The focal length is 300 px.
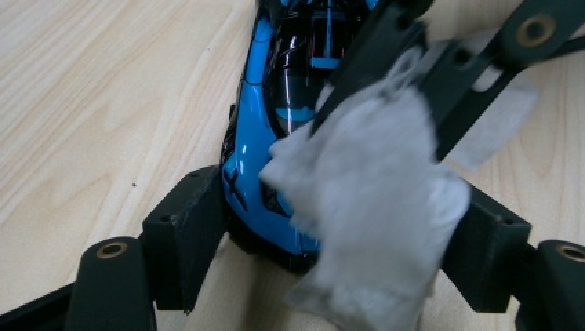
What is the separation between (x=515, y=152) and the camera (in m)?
0.125

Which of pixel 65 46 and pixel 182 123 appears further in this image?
pixel 65 46

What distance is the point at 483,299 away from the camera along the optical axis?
6.5cm

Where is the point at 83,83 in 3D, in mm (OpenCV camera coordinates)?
(-101, -40, 144)

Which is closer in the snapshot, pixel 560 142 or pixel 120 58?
pixel 560 142

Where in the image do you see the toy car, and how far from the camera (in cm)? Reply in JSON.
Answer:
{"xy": [255, 148], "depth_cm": 8.5}

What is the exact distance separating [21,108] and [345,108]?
15.6cm

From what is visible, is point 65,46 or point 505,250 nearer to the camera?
point 505,250

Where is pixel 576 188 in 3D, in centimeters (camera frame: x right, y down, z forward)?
(11.2, 0.9, 11.7)

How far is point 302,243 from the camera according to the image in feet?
0.257

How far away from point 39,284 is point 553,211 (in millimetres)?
188

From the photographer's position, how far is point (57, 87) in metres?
0.143

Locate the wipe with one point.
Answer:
[370,207]

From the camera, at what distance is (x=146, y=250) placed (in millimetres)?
62

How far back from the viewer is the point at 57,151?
12.6 centimetres

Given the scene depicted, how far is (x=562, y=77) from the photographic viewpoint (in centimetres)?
14.4

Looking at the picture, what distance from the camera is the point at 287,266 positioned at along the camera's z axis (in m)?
0.085

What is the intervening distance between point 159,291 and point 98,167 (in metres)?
0.082

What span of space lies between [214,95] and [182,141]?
27 millimetres
